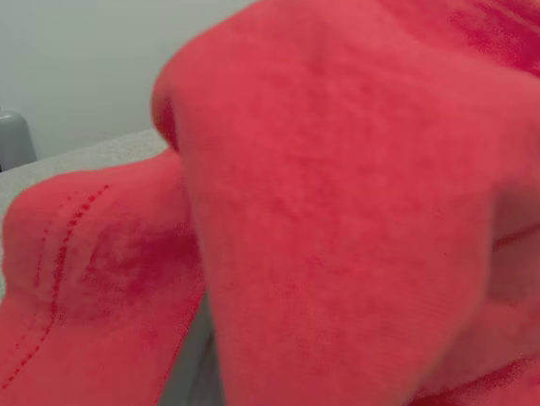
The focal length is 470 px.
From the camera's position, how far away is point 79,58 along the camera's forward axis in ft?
1.757

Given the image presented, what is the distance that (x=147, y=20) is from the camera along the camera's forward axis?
1.817ft

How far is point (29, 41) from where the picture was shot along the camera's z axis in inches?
19.48

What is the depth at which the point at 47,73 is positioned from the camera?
0.527 meters

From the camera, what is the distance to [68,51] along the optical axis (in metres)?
0.524

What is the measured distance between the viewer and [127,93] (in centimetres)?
59.9

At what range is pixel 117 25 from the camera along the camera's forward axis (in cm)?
53.7

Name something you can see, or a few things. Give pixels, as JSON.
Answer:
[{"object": "red garment", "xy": [355, 170]}]

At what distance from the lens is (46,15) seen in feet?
1.601
